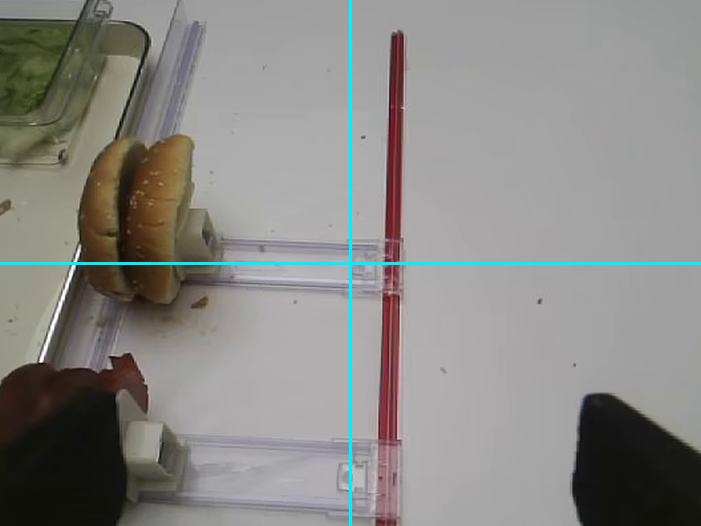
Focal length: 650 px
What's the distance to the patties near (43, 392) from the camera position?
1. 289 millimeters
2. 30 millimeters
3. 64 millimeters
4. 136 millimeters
1.
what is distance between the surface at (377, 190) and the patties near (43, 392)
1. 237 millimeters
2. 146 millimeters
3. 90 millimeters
1.
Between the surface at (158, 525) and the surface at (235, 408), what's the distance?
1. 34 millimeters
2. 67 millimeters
2.
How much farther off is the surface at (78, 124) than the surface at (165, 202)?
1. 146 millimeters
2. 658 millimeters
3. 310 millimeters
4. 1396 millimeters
1.
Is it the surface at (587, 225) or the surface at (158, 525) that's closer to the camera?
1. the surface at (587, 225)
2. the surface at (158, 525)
2.
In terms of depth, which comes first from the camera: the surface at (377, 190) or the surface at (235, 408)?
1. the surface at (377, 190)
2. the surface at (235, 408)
2.
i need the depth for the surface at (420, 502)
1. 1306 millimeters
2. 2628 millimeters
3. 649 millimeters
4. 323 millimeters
4.
